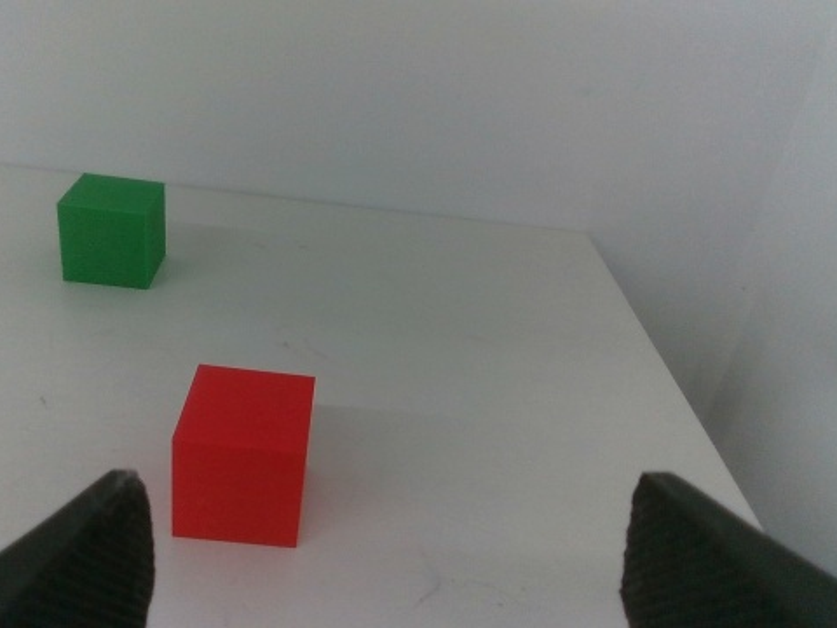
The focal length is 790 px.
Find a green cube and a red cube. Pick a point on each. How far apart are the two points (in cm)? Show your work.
Green cube: at (112, 227), depth ≈ 47.2 cm
Red cube: at (244, 456), depth ≈ 29.8 cm
Offset across the image ≈ 14.7 cm
Depth offset = 47.2 - 29.8 = 17.4 cm
Distance = sqrt(offset across the image^2 + depth offset^2) = sqrt(14.7^2 + 17.4^2) = 22.8 cm
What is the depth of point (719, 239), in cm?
67.6
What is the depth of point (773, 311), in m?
0.63
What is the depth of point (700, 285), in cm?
70.0
